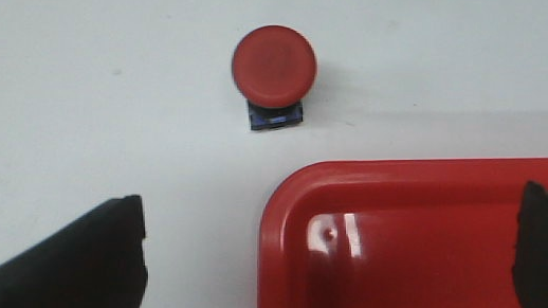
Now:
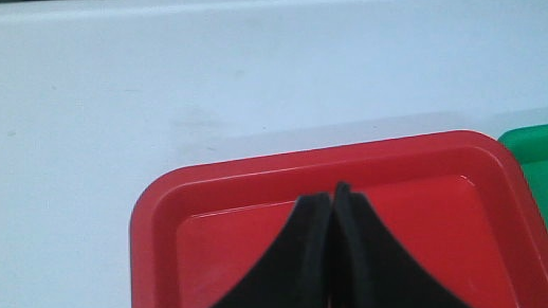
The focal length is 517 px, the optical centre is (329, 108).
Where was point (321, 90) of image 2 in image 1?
[489, 61]
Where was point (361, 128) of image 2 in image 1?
[534, 121]
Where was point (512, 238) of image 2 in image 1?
out of view
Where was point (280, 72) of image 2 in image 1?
[441, 29]
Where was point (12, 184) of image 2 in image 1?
[120, 139]
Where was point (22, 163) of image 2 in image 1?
[131, 113]
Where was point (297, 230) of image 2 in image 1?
on the gripper
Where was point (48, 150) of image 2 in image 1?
[161, 100]
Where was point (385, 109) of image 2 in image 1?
out of view
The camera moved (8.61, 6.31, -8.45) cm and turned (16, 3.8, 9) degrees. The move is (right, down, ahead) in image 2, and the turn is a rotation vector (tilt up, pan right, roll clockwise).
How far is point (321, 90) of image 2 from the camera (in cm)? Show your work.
In image 1: (489, 61)
Lens distortion: small
Without the rotation = (489, 61) rotated by (-16, -3.8, -9) degrees = (455, 184)
Disparity in x = 455 − 321 = 134 px
Pixels from centre = 455 − 329 = 126 px
Depth = (focal length × move right − pixels from centre × move ahead) ÷ disparity = (517 × 8.61 − 126 × (-8.45)) ÷ 134 = (4451.37 − (-1064.7)) ÷ 134 = 5516.07 ÷ 134 = 41.2 cm
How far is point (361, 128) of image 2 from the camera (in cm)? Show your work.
In image 1: (534, 121)
Lens distortion: small
Without the rotation = (534, 121) rotated by (-16, -3.8, -9) degrees = (513, 237)
Disparity in x = 513 − 361 = 152 px
Pixels from centre = 513 − 329 = 184 px
Depth = (focal length × move right − pixels from centre × move ahead) ÷ disparity = (517 × 8.61 − 184 × (-8.45)) ÷ 152 = (4451.37 − (-1554.8)) ÷ 152 = 6006.17 ÷ 152 = 39.5 cm
